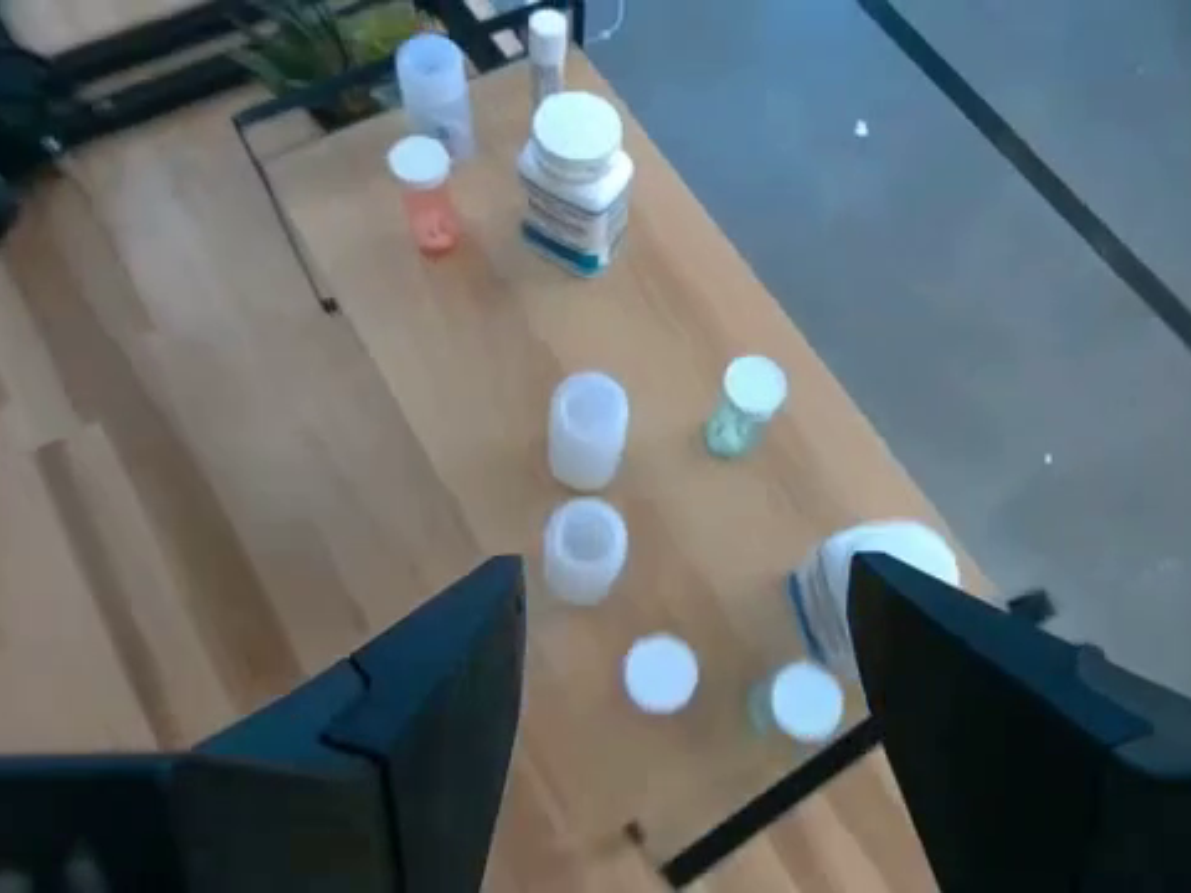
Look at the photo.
How wide does the hand have to open to take the white bottle near [576, 169] (millimetres)? Return JSON.
Answer:
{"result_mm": 49}
Calculate the distance from the pink bottle near [418, 157] to the white bottle near [576, 169]. Measure in millimetres. Return JSON.
Answer:
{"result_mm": 74}
Could you estimate how far the white bottle near [576, 169] is from the camera (millimetres)? Return JSON.
Answer:
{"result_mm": 351}
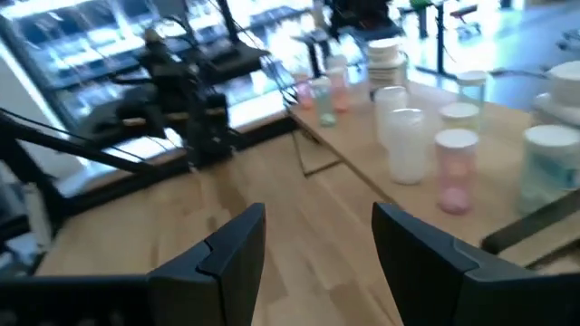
Could you estimate how far the pink bottle near [456, 140] is from the camera (millimetres)? Return JSON.
Answer:
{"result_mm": 198}
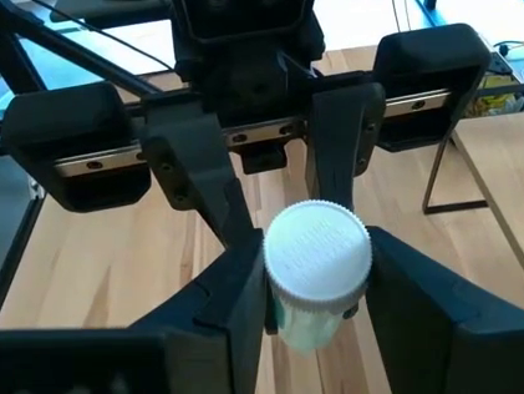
Could you estimate how far the white cap near [316, 242] is from the camera (millimetres)? Return JSON.
Answer:
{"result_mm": 97}
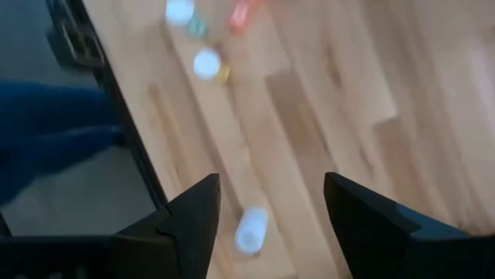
Could you estimate how far the white cap near [251, 229] is from the camera (millimetres)? Return JSON.
Answer:
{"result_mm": 278}
